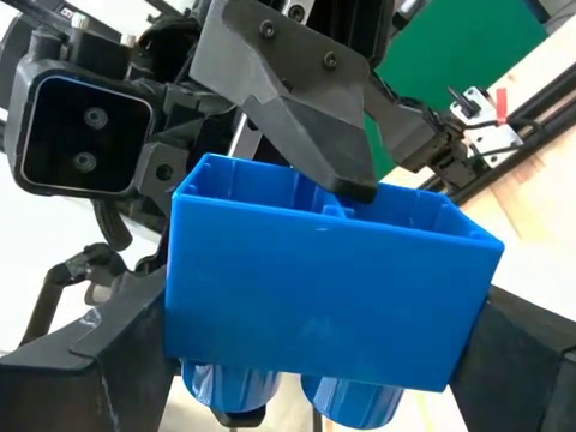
Question: What's the distance to the spot at (149,310) from the camera position? Use centimetres. Number only.
Answer: 7.4

Question: What's the distance to the spot at (166,300) from the camera position? Use centimetres. Number only.
Answer: 8.1

Question: What's the distance to the spot at (447,408) from the camera position? Use centimetres. Number only.
Answer: 45.8

Question: What's the distance to the spot at (363,251) from the camera position? Use centimetres. Number only.
Answer: 7.6

Question: What's the distance to the spot at (461,71) from the camera position? Use centimetres. Number only.
Answer: 136.8

Question: What's the distance to the spot at (546,351) from the camera position? Use centimetres. Number only.
Answer: 6.4

Question: The spot at (40,75) is less than 6 centimeters from camera, true? Reply YES or NO.
Answer: NO.

